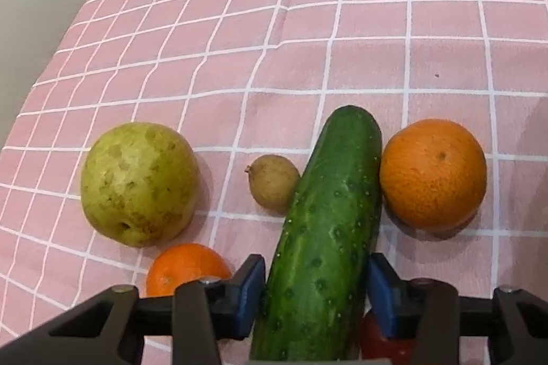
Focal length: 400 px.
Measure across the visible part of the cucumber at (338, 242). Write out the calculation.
True size ≈ 3.1 cm
Edge pixels: (283, 226), (369, 252)
Size in pixels = √((369 − 283)² + (252 − 226)²) = 90 px
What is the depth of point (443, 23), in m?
0.224
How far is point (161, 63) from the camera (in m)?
0.281
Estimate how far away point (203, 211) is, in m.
0.212
